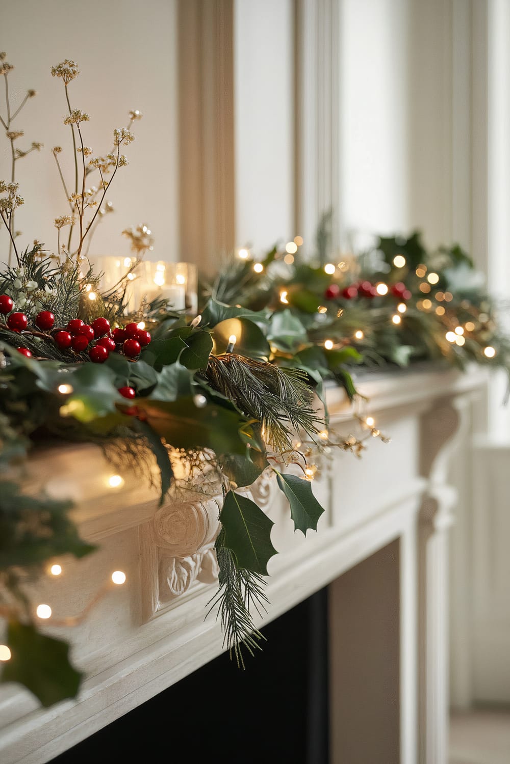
To fit around the pine needle sprig seen at <238, 603>, the fingers should spread 4.3 cm.
The estimated length of the pine needle sprig seen at <238, 603> is 10.0 cm.
The camera is separated from the pine needle sprig seen at <238, 603> by 70.0 cm.
